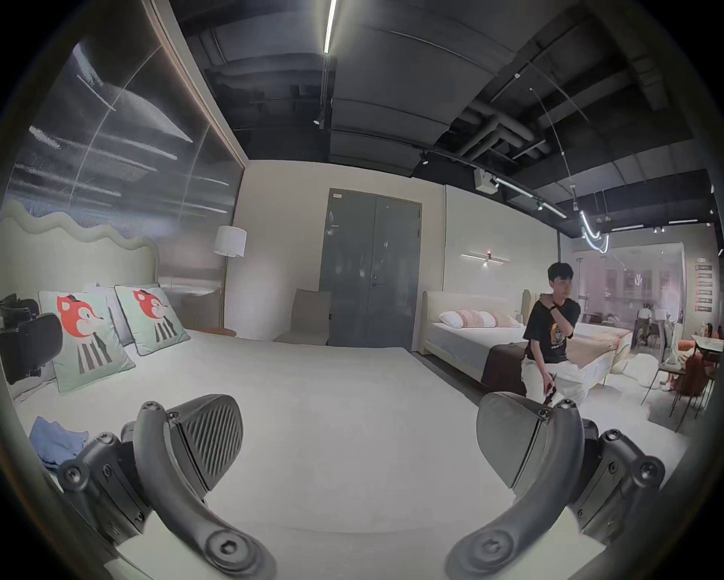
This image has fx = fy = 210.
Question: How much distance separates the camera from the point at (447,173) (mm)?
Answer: Around 3254 millimeters

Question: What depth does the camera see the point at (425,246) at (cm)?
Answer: Around 316.8 centimeters

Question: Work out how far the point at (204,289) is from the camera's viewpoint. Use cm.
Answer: Around 208.2 centimeters

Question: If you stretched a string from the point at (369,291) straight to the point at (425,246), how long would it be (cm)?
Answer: Around 111.9 centimeters

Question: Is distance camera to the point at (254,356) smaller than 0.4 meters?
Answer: No

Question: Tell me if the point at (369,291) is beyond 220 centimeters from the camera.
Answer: Yes

